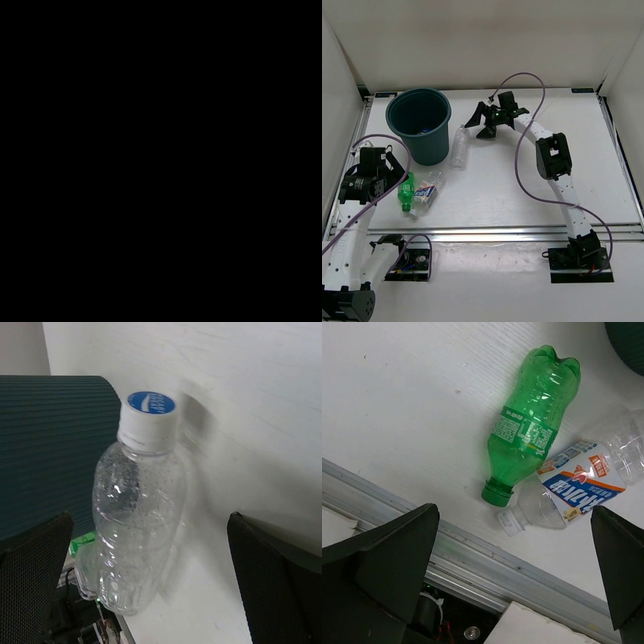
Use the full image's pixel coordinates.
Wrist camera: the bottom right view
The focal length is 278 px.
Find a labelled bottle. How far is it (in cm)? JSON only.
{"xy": [599, 473], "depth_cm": 26.8}
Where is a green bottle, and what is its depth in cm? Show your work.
Position in the image: (533, 424)
Endpoints: (490, 504), (558, 358)
Apparent span = √((558 - 490)² + (504 - 358)²) = 161 px
True span ≈ 15.5 cm
Depth = focal length · true span / apparent span = 278 · 15.5 / 161 = 26.8 cm
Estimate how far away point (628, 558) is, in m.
0.098
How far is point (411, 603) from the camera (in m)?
0.118
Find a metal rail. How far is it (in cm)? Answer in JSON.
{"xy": [472, 555], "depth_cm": 34.3}
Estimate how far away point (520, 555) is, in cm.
34.8
